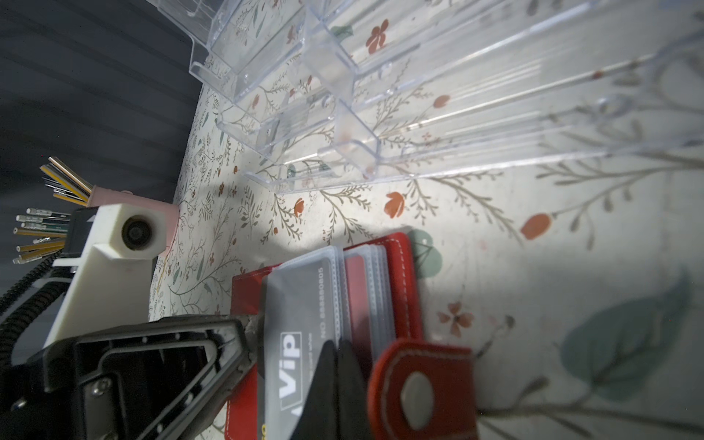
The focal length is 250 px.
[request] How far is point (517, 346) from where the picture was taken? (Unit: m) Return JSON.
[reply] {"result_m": 0.073}
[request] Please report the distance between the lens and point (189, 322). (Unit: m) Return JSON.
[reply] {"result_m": 0.123}
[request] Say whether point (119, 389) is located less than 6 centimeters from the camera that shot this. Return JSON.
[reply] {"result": false}
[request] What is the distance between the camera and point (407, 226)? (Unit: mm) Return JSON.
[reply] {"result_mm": 107}
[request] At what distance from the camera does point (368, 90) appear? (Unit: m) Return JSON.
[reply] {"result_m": 0.141}
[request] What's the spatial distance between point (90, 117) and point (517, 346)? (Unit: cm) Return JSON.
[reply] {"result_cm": 68.8}
